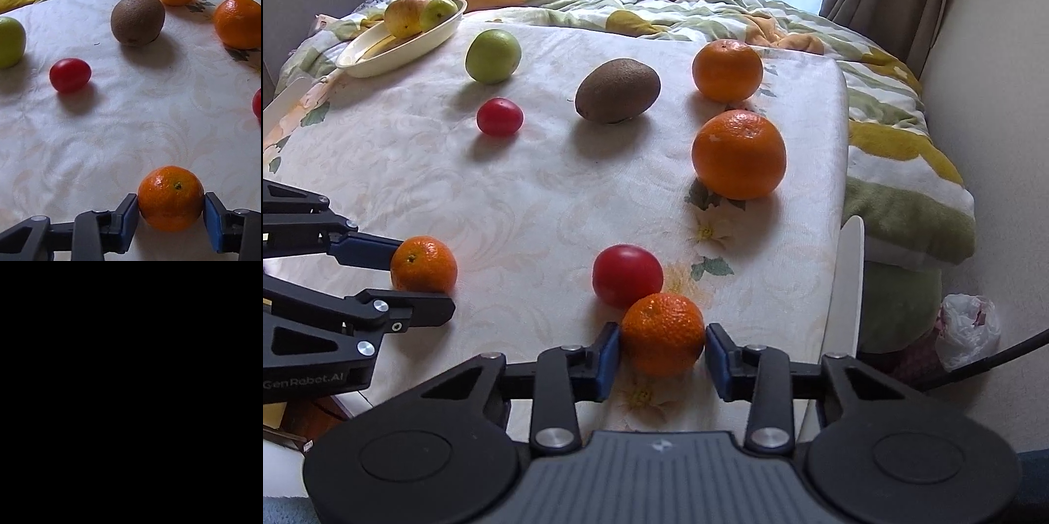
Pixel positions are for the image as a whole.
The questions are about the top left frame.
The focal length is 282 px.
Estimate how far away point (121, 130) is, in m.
0.197
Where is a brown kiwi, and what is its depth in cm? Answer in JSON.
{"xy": [138, 19], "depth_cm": 23.2}
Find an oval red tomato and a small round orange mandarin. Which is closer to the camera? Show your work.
Oval red tomato: at (69, 75), depth ≈ 20.5 cm
Small round orange mandarin: at (170, 198), depth ≈ 13.4 cm
Comparison: 13.4 < 20.5
Closer to the camera: small round orange mandarin
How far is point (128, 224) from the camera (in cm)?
11.3
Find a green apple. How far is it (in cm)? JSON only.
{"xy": [2, 47], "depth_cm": 21.2}
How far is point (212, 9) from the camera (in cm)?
31.0
